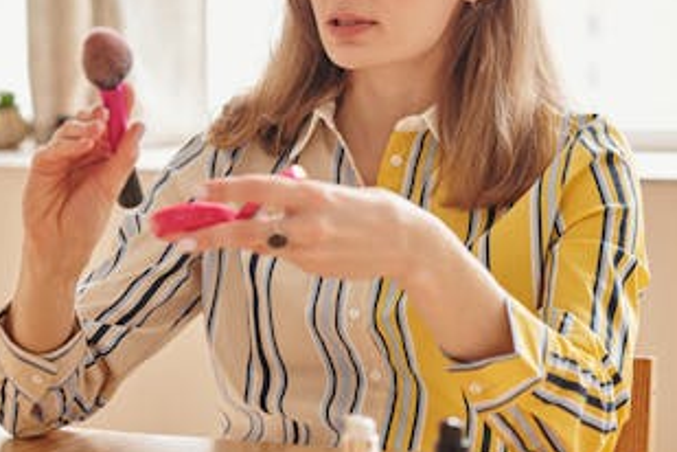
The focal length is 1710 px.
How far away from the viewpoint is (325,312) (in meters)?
1.80

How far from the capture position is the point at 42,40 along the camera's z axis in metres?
3.19

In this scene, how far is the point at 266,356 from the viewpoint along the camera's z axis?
6.01ft

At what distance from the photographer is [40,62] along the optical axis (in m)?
3.20

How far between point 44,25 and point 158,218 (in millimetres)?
2052

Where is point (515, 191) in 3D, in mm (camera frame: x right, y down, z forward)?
(184, -35, 1769)

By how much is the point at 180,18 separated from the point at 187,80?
0.11 metres

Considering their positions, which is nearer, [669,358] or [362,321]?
[362,321]

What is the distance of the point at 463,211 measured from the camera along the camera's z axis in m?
1.79

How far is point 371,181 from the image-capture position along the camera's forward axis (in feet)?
6.27

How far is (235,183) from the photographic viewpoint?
1219mm

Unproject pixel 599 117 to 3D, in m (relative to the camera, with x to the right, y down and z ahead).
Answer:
(0.28, -0.12, 1.83)

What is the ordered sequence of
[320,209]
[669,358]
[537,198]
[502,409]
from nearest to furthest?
[320,209], [502,409], [537,198], [669,358]

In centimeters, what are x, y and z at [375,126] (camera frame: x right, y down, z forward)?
(4, -11, 193)

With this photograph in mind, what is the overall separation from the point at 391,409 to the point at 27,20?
5.48 ft

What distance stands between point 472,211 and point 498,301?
1.17 ft

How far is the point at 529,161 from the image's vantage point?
1785 mm

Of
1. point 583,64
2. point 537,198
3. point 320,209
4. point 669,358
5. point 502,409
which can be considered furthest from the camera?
point 583,64

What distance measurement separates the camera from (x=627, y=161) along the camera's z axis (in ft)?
5.83

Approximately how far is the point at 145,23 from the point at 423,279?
1.86m

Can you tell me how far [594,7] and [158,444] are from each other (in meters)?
1.64

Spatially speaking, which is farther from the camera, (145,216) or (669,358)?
(669,358)

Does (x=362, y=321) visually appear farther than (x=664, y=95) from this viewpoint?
No
